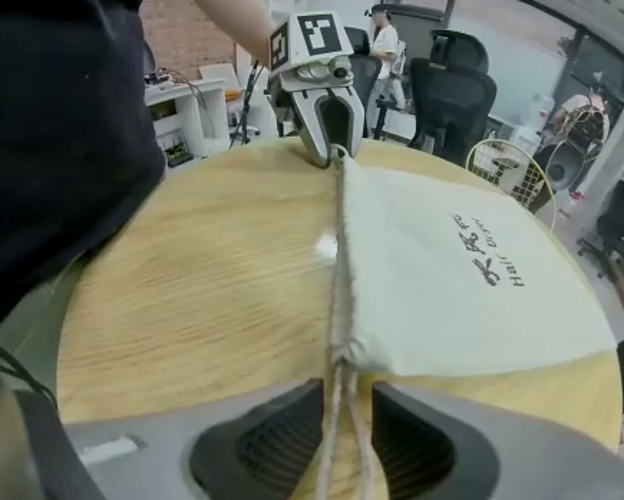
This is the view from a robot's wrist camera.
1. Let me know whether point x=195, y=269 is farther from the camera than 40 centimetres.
No
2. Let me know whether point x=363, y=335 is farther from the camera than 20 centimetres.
No
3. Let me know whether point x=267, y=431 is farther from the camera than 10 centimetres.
No
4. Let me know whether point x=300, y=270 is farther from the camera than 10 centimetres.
Yes
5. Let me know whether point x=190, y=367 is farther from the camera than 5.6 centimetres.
Yes
